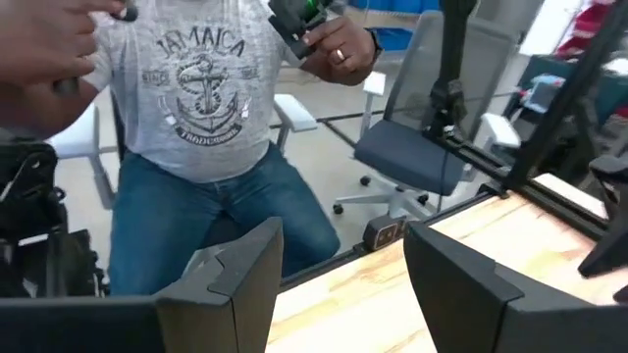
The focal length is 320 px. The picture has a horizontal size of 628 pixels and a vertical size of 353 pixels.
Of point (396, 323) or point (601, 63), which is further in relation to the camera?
point (601, 63)

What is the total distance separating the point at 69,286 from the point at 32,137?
7.50 inches

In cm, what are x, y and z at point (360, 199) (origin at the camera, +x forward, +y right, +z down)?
(179.1, 26.0, 12.2)

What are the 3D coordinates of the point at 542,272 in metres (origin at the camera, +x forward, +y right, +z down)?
(0.538, 0.391, 0.162)

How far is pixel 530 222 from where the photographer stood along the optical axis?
25.56 inches

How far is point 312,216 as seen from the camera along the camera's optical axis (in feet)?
3.11

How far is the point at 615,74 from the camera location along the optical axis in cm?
181.9

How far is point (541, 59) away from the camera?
2110 millimetres

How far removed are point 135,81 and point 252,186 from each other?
401mm

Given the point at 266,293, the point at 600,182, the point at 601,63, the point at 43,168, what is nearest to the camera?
the point at 266,293

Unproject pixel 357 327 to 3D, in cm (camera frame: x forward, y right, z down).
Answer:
(41.3, 5.7, 19.7)

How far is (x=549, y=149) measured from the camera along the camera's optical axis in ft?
2.21

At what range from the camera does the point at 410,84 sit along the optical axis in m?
1.59

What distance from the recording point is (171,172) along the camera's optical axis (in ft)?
2.77

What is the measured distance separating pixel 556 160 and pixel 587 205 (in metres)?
1.97

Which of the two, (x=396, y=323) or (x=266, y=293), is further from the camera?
(x=396, y=323)

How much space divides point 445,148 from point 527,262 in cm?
38.2

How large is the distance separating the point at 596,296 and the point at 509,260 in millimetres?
131

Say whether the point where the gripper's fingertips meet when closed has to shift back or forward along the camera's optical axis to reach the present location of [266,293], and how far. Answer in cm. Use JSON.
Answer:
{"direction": "back", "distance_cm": 2.6}

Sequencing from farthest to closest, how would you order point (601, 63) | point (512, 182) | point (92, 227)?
point (92, 227)
point (512, 182)
point (601, 63)

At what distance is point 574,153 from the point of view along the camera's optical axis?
2.11 metres

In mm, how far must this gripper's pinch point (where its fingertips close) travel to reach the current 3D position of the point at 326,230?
852

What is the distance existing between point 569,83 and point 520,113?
202.8 centimetres

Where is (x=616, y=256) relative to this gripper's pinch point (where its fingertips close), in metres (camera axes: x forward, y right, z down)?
(0.136, 0.225, 0.043)

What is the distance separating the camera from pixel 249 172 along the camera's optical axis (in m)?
0.93

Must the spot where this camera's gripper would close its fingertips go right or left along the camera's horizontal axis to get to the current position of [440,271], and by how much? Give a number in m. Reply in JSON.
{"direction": "right", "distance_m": 0.022}

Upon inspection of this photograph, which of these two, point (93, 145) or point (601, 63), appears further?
point (93, 145)
